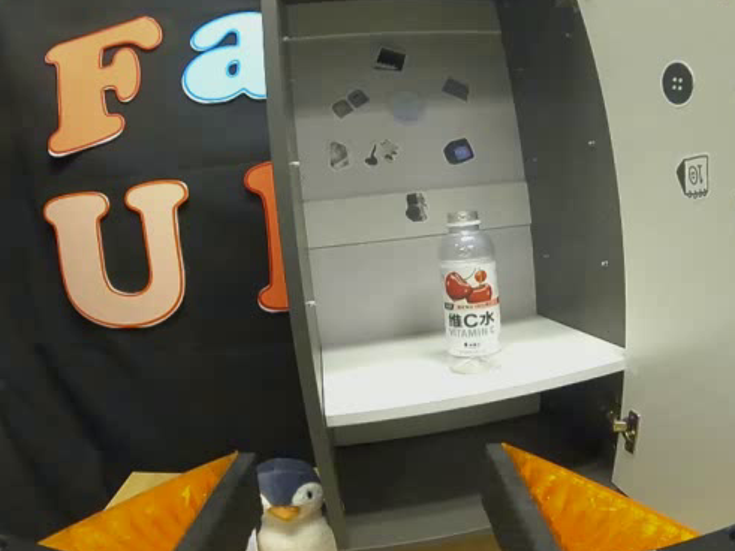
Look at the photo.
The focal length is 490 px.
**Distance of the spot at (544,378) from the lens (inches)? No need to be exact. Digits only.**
19

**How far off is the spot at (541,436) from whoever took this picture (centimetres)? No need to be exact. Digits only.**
68

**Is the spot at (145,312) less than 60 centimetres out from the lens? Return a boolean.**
false

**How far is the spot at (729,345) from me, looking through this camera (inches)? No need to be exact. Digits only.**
13

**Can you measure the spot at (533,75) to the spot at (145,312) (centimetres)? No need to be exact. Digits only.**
87

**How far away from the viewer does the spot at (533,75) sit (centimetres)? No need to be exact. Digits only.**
64

